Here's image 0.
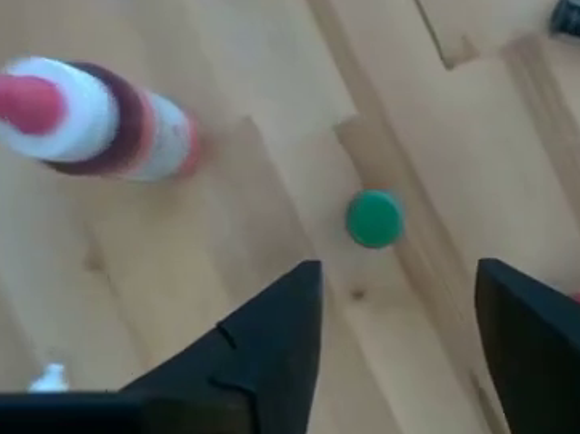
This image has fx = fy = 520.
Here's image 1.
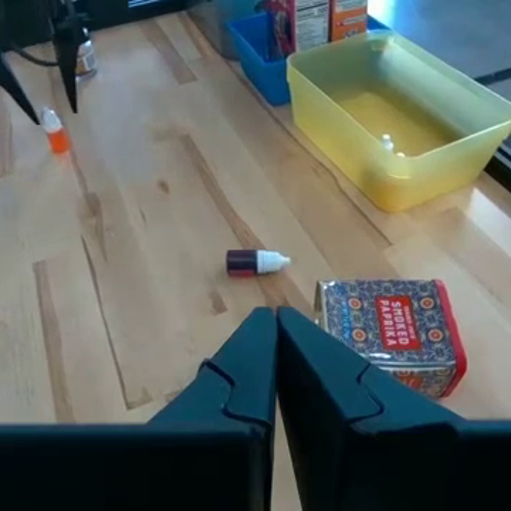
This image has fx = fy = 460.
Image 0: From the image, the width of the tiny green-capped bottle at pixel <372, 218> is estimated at twenty millimetres.
